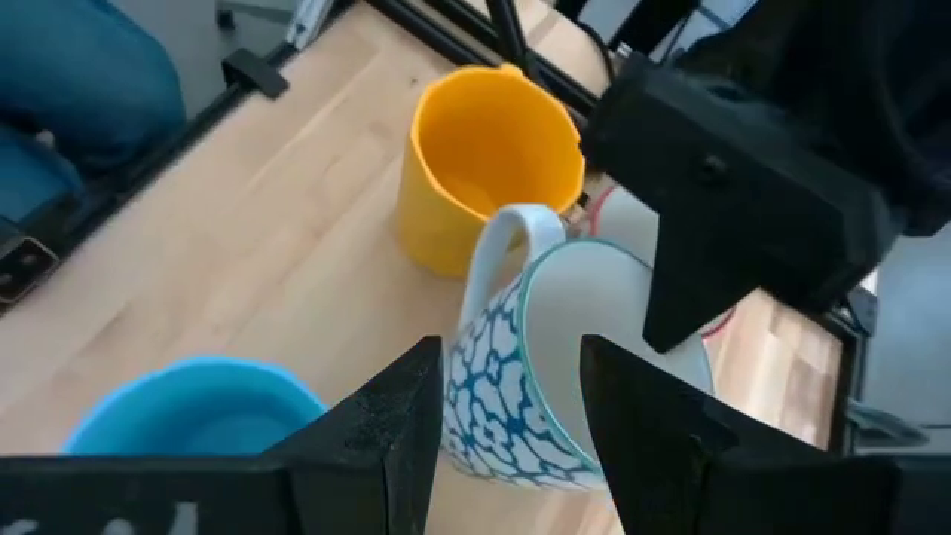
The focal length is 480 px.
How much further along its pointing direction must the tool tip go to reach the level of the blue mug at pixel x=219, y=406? 7.1 cm.
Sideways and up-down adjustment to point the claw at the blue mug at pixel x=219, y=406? 11.6 cm left; 6.7 cm down.
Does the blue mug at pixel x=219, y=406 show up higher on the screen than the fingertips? No.
